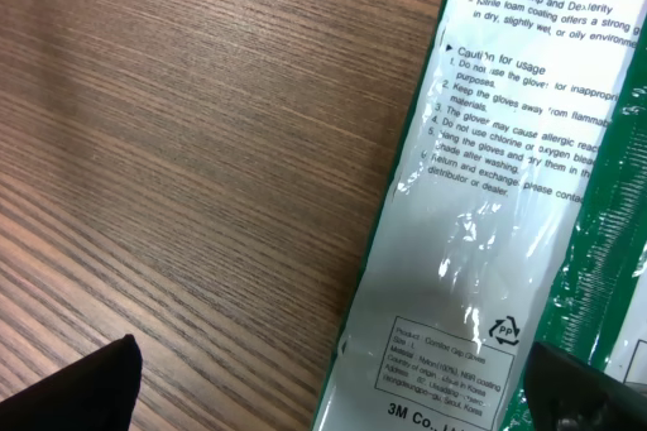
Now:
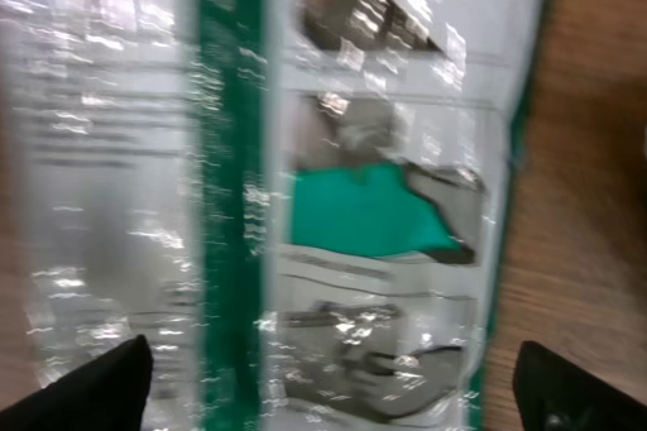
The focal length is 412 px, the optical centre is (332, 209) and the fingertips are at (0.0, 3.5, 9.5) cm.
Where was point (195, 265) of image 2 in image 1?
[532, 306]
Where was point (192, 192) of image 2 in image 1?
[560, 233]
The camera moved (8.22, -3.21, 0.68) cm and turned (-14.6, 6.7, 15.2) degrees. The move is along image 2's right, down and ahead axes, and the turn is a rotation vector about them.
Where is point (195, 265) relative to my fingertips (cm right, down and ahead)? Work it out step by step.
Same point in image 1: (532, 306)
Lens distortion: small
Without the rotation = (532, 306) rotated by (14.6, -6.7, -15.2) degrees = (478, 152)
Disparity in x = 478 - 195 = 283 px
Pixels from centre = 478 - 332 = 146 px
Depth = (focal length × move right - pixels from centre × move ahead) / disparity = (412 × 8.22 - 146 × 0.68) / 283 = (3386.64 - 99.28) / 283 = 3287.36 / 283 = 11.6 cm
Right of the camera = (x - centre x) × depth / focal length = (195 - 332) × 11.6 / 412 = -3.9 cm
Down from the camera = (y - centre y) × depth / focal length = (265 - 209) × 11.6 / 412 = 1.6 cm
From the fingertips = (right, down, depth) - fingertips = (-3.9, 1.6, 11.6) - (0.0, 3.5, 9.5) = (-3.9, -1.9, 2.1) cm
Between the fingers? no
